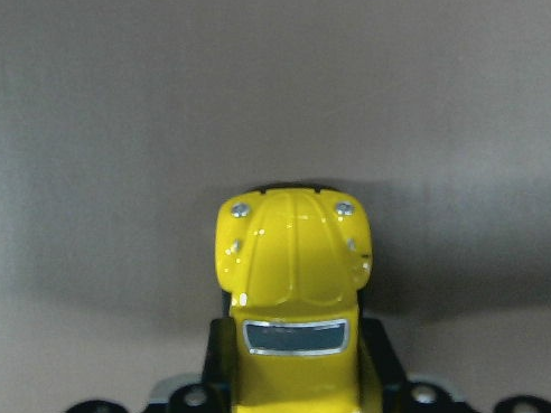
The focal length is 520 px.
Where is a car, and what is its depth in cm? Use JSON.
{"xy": [293, 244], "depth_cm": 15.0}
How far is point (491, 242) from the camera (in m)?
0.178
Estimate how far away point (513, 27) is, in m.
0.170
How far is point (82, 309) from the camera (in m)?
0.183
